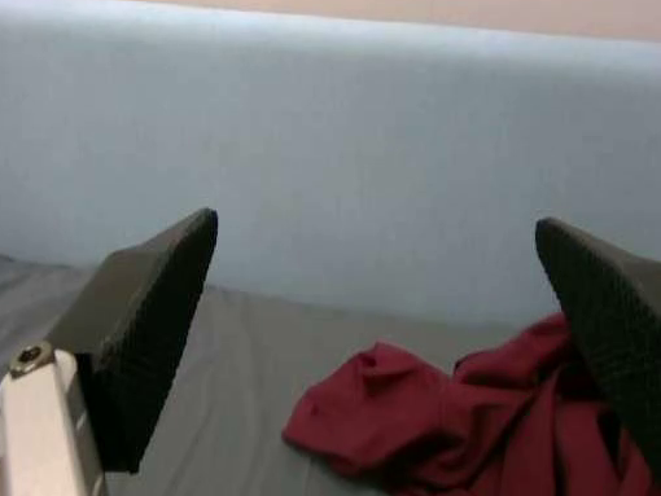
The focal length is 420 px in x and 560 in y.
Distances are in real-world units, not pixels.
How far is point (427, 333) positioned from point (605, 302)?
0.574 metres

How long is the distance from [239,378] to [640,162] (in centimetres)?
59.4

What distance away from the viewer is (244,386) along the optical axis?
0.523 metres

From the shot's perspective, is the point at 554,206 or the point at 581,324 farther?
the point at 554,206

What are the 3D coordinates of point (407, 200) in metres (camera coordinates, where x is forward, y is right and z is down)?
(0.629, 0.115, -0.054)

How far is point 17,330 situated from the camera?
21.67 inches

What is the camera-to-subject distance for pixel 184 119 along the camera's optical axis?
634 mm

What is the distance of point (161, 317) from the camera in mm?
96

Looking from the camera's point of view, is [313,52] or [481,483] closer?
[481,483]

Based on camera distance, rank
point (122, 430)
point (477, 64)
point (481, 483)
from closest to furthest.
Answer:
point (122, 430) < point (481, 483) < point (477, 64)

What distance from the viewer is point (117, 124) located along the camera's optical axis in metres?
0.646

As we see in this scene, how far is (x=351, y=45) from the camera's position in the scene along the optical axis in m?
0.592

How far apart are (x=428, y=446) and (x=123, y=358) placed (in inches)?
14.59

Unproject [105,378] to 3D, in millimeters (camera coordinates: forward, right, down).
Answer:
(77, -41, 18)

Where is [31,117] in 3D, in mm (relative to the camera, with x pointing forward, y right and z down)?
(658, -469, -154)

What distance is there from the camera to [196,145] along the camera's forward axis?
64.1 cm

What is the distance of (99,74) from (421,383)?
570 millimetres

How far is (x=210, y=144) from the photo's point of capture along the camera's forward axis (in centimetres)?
63.9

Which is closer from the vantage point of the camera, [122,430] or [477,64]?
[122,430]

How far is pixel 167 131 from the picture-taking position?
2.102 feet

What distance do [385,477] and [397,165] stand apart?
0.332 m

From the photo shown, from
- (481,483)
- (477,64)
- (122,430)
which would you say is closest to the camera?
(122,430)

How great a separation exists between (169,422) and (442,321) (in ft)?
1.365
